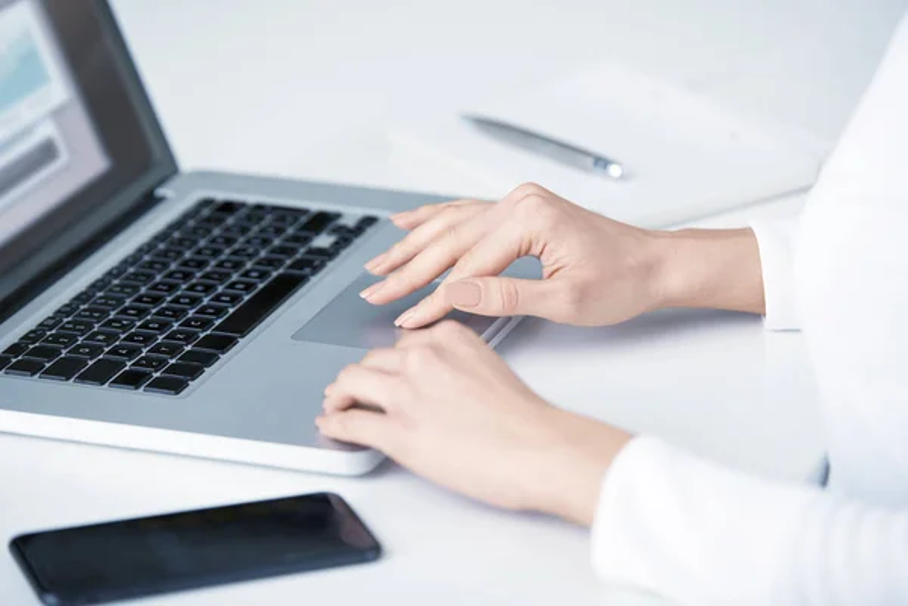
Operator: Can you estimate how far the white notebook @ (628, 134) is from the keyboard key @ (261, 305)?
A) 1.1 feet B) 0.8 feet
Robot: A)
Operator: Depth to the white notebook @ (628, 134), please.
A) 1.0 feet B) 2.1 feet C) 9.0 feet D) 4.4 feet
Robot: D)
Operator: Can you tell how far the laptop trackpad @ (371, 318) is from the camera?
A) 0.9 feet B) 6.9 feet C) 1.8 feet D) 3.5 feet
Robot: D)
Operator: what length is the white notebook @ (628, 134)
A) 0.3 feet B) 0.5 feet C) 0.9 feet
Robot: C)
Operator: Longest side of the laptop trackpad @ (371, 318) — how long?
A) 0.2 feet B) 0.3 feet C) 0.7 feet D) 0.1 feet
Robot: B)
